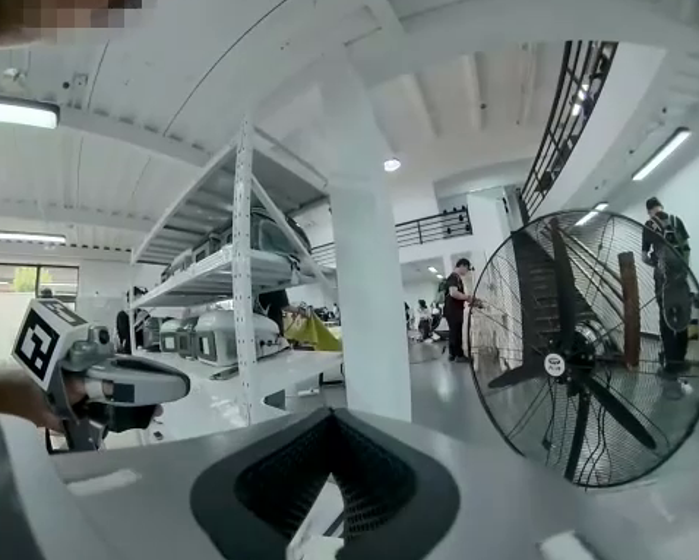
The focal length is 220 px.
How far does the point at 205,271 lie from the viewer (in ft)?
2.19

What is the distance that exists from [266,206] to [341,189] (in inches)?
15.15

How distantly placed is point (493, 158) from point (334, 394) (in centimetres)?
641.7

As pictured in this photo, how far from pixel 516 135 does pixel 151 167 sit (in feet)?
23.87

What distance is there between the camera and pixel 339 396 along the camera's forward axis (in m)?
2.33

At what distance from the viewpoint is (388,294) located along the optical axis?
0.87 meters

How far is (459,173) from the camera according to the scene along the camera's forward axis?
577.6 centimetres

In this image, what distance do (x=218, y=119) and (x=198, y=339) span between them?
5.765 ft

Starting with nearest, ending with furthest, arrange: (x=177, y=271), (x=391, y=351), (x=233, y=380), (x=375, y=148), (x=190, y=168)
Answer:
(x=233, y=380), (x=391, y=351), (x=375, y=148), (x=177, y=271), (x=190, y=168)

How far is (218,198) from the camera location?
97.3cm

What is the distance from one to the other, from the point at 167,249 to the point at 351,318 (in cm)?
155.7

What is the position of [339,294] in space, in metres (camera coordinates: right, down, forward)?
(-0.040, 0.060, 0.915)

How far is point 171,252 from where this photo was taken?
4.890ft

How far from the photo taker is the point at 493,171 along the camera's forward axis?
527.4cm

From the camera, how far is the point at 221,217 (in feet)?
3.81

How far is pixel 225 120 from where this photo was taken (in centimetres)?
150.3

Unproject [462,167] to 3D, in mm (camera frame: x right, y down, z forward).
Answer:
(2982, -3007, 5275)

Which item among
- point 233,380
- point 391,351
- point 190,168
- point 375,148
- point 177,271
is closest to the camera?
point 233,380

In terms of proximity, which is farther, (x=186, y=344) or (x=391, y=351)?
(x=186, y=344)

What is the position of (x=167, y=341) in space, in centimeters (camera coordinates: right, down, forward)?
(-126.5, 40.2, 121.9)

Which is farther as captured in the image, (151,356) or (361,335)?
(151,356)

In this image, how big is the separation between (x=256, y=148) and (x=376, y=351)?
35.15 inches

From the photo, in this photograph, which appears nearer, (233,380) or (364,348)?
(233,380)
